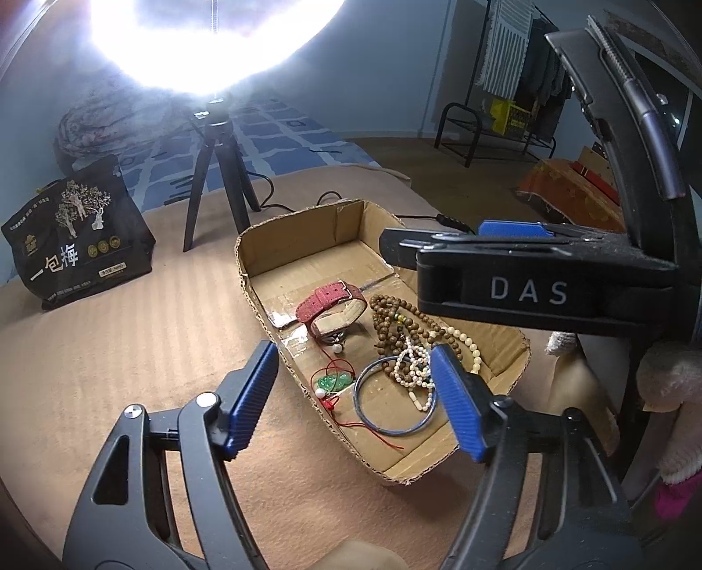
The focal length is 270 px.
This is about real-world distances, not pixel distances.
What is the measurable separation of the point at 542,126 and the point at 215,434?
267.5cm

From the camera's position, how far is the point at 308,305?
21.8 cm

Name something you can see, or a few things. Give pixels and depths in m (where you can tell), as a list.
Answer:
- black printed bag (77, 233)
- small white pearl strand (413, 364)
- black tripod (231, 175): 0.259 m
- shallow cardboard box (303, 237): 0.309 m
- black rack (478, 127): 1.377 m
- blue bangle (386, 428)

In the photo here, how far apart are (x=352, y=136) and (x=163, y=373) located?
1.835m

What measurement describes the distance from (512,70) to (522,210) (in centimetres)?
111.3

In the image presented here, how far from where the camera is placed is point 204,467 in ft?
0.150

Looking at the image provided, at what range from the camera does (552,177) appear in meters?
1.115

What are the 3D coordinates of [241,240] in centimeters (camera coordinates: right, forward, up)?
(-11.1, 25.5, 3.6)

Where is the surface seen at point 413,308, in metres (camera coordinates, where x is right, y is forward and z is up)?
(0.066, 0.281, -0.034)

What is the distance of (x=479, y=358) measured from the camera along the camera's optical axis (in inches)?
9.32

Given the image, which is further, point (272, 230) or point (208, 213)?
point (208, 213)

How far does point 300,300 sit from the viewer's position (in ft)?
0.898

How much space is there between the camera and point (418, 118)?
1780mm

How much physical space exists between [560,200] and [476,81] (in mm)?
930

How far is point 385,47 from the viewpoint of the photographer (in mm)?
1259

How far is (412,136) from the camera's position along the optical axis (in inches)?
73.81

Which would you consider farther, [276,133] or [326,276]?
[276,133]

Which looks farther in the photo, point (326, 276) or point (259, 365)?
point (326, 276)
